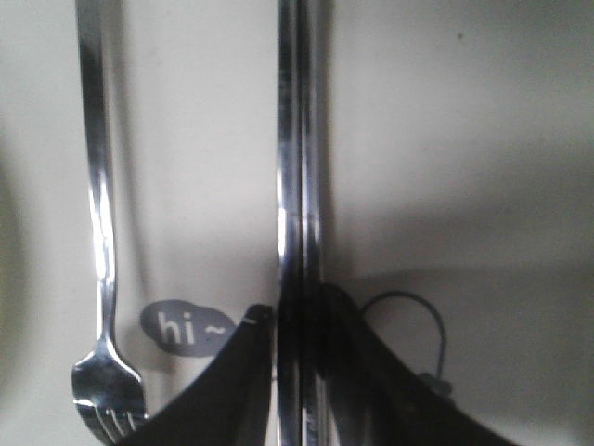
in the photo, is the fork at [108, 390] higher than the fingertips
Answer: Nope.
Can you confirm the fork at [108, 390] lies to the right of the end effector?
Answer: Nope.
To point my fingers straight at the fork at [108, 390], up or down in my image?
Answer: Shift down, then it points at the fork at [108, 390].
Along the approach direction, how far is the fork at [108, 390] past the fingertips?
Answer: Something like 0.008 meters.
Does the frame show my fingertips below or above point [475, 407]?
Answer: In the frame, the fingertips are above point [475, 407].
